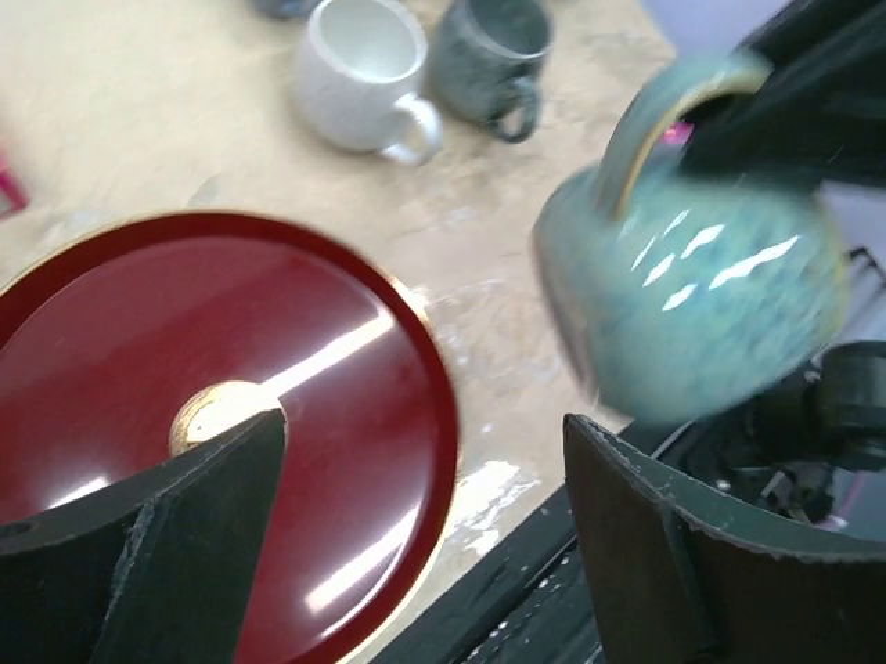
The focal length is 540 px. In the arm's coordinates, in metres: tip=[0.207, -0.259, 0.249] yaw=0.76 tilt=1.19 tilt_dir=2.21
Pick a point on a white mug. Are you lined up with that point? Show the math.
White mug: pixel (357, 82)
Spot straight below the gripper: (328, 481)
Gap right in the image: about -0.009 m (as if seen from straight overhead; perspective puts the point's pixel right of the landing spot)
Gap up in the image: about 0.252 m
Image right, in the arm's axes = (cos(yaw), sin(yaw)) = (cos(0.76), sin(0.76)) = (0.725, 0.689)
Image up, in the arm's axes = (-sin(yaw), cos(yaw)) = (-0.689, 0.725)
Move = gap right * image right + gap up * image up = -0.009 * (0.725, 0.689) + 0.252 * (-0.689, 0.725) = (-0.180, 0.176) m
New position = tip + move = (0.207, -0.259) + (-0.180, 0.176) = (0.027, -0.083) m
Length of the move = sqrt((-0.180)^2 + 0.176^2) = 0.252 m
Lined up (within 0.02 m)? 0.252 >= 0.02, so no
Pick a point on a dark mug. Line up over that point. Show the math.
Dark mug: pixel (490, 44)
Spot straight below the gripper: (328, 481)
Gap right in the image: about 0.086 m
Gap up in the image: about 0.313 m
Image right, in the arm's axes = (cos(yaw), sin(yaw)) = (cos(0.76), sin(0.76)) = (0.725, 0.689)
Image up, in the arm's axes = (-sin(yaw), cos(yaw)) = (-0.689, 0.725)
Move = gap right * image right + gap up * image up = 0.086 * (0.725, 0.689) + 0.313 * (-0.689, 0.725) = (-0.153, 0.286) m
New position = tip + move = (0.207, -0.259) + (-0.153, 0.286) = (0.054, 0.027) m
Length of the move = sqrt((-0.153)^2 + 0.286^2) = 0.324 m
Lined up to begin with (within 0.02 m)? 0.324 >= 0.02, so no
